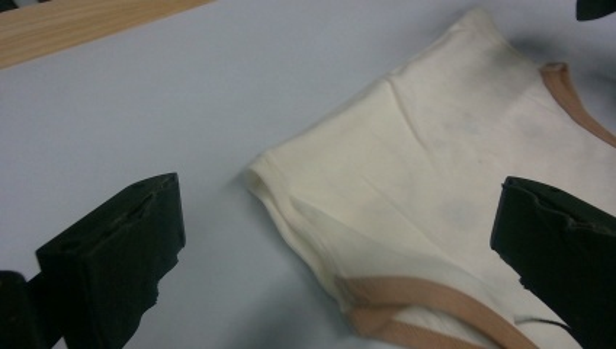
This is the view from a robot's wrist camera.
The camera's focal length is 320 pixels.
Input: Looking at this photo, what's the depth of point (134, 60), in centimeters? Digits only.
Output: 21.5
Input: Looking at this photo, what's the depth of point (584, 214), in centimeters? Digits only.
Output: 6.7
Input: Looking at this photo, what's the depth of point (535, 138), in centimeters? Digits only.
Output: 23.1
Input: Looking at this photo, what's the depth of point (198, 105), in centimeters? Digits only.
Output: 20.1
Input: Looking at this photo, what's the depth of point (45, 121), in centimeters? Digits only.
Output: 17.7
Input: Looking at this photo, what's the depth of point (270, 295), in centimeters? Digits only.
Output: 14.5
